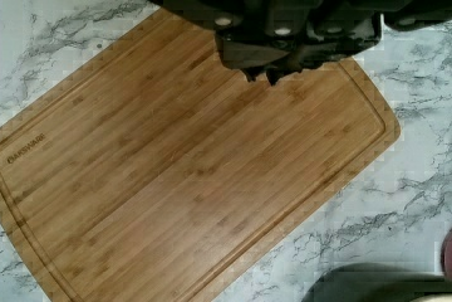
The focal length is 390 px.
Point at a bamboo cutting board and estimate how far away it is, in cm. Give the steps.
Pixel: (173, 183)
Endpoints: (105, 49), (260, 257)
Size in pixels = √((260 - 105)² + (257 - 49)²) = 259 px
Real size ≈ 29.5 cm
Distance = focal length · real size / size in pixels = 390 · 29.5 / 259 = 44.4 cm
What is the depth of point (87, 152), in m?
0.44
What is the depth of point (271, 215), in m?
0.41
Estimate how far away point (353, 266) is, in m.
0.41
